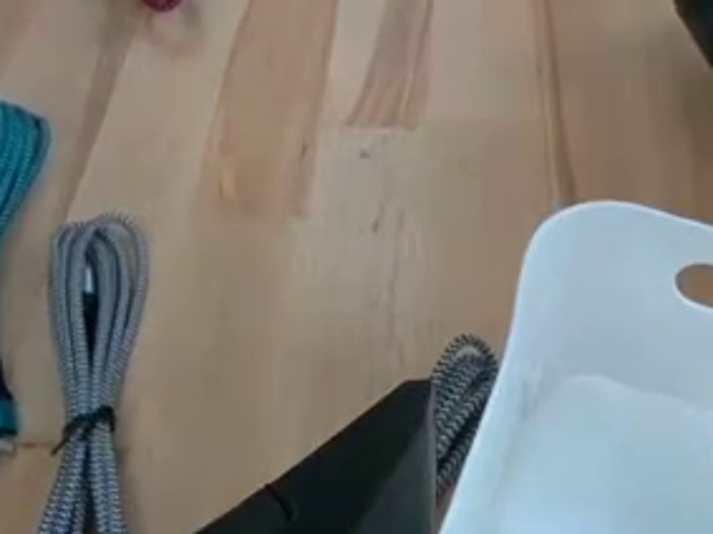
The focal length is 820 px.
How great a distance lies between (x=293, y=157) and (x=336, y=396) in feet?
0.353

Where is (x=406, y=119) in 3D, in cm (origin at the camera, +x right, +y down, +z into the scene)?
(2.2, -6.1, 34.5)

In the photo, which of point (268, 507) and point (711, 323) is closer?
point (268, 507)

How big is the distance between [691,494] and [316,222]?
165 millimetres

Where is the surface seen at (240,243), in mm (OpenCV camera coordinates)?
(-40, -9, 314)

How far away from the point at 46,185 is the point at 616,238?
0.731ft

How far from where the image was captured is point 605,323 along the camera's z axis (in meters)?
0.239

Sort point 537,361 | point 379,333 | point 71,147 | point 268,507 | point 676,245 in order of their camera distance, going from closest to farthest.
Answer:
point 268,507 → point 676,245 → point 537,361 → point 379,333 → point 71,147

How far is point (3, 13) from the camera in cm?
40.1

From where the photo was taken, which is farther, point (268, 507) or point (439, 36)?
point (439, 36)

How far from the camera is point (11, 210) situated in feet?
1.062

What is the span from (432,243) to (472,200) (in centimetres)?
2.6

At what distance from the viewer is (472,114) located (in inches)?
13.55

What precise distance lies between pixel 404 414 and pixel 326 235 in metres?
0.221

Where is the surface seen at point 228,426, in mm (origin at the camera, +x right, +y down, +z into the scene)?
(-39, 50, 271)

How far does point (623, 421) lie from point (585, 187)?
0.337 feet

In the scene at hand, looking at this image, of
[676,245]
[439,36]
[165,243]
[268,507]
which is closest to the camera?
[268,507]

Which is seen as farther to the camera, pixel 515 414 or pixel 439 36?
pixel 439 36

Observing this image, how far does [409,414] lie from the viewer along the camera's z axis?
3.70 inches

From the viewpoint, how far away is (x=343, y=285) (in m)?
0.298

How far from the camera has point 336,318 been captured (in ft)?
0.953

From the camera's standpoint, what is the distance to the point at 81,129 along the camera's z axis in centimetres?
35.4

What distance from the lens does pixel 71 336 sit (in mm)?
286
